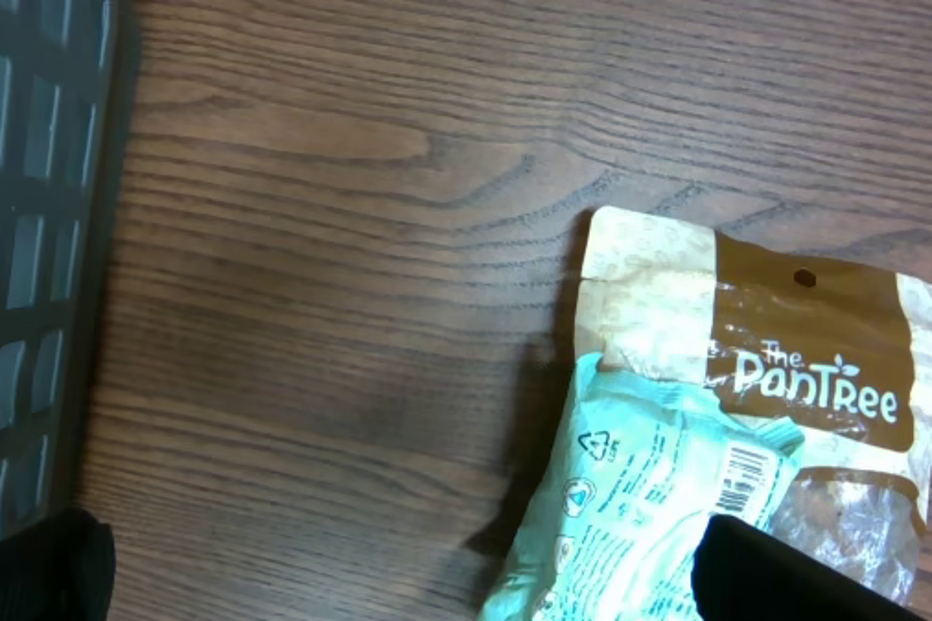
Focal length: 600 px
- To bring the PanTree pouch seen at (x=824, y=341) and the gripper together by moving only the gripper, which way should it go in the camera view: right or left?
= right
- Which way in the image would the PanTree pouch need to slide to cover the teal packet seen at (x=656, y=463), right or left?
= left
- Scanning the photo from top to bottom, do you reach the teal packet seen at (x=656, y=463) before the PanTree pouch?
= no
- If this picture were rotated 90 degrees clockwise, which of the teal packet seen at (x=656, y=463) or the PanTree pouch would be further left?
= the teal packet
